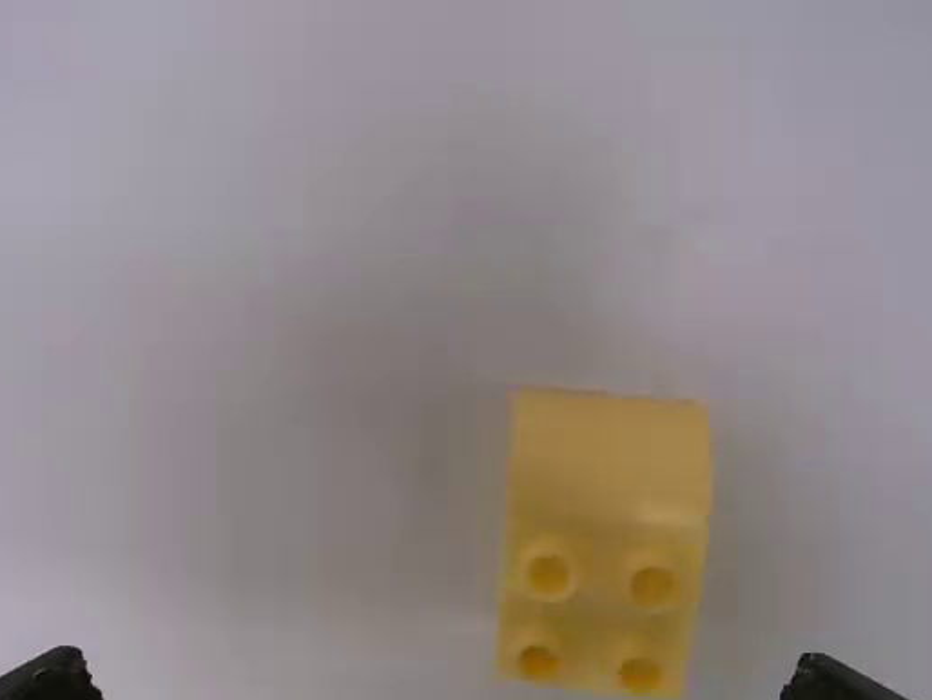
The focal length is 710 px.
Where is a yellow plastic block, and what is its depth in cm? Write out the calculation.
Position in the image: (610, 474)
Endpoints: (591, 690), (616, 399)
Apparent size = sqrt((616 - 591)**2 + (690 - 399)**2) = 292 px
True size ~ 4.6 cm
Depth = focal length * true size / apparent size = 710 * 4.6 / 292 = 11.2 cm
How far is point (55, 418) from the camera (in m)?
0.143
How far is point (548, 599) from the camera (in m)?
0.106
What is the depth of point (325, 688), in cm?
15.2
